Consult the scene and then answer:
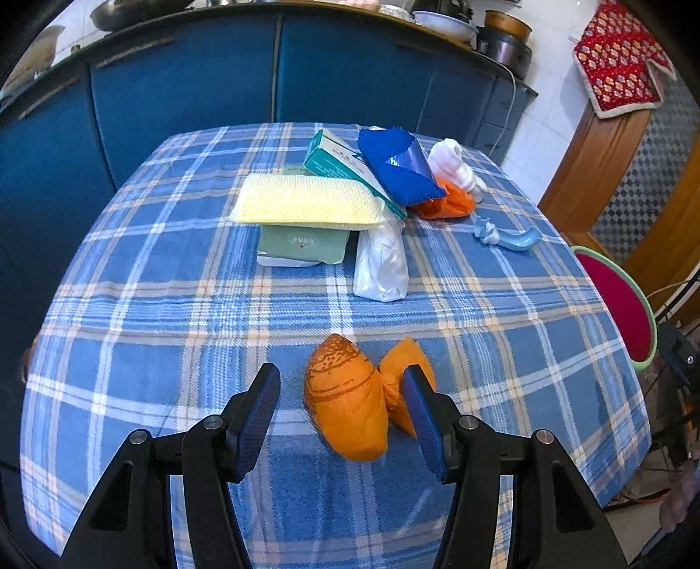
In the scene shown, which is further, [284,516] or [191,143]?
[191,143]

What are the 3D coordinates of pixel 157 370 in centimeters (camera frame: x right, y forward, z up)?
(-10.5, 12.2, -4.0)

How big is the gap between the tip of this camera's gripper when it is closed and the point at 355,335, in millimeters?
27

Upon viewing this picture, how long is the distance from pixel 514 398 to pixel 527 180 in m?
1.464

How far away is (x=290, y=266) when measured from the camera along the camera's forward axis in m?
0.179

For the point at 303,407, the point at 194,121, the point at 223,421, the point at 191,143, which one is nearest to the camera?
the point at 223,421

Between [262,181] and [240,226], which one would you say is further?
[240,226]

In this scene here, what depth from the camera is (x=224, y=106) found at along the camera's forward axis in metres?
0.406

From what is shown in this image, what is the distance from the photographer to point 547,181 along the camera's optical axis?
3.246 feet

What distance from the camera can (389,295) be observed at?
0.540ft

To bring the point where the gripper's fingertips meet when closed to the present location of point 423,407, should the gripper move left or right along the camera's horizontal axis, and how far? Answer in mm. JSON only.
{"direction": "right", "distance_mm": 28}

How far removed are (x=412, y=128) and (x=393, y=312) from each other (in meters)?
0.799

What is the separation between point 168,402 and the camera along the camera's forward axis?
0.373ft

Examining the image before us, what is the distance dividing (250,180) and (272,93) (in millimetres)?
477

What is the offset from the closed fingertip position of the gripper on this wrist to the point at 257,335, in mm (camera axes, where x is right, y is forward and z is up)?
(-48, 14, 15)

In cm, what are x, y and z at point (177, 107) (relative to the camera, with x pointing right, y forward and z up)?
(-32.2, 34.9, 37.1)

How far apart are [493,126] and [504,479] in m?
1.295

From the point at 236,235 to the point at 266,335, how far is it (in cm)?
9.1

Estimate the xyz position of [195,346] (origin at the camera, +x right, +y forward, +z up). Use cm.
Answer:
(-8.4, 13.5, -2.7)

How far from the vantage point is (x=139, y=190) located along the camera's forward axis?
225mm

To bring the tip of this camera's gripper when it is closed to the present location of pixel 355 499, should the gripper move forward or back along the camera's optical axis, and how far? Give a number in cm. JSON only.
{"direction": "back", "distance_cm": 3.0}

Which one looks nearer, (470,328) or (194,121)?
(470,328)

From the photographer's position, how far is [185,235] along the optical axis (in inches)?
7.35

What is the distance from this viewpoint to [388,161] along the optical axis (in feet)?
0.602

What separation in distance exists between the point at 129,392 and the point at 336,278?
0.493 ft

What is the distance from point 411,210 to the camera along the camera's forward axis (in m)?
0.237

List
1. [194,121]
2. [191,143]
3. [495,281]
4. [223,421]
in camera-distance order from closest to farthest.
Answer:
[223,421] → [495,281] → [191,143] → [194,121]
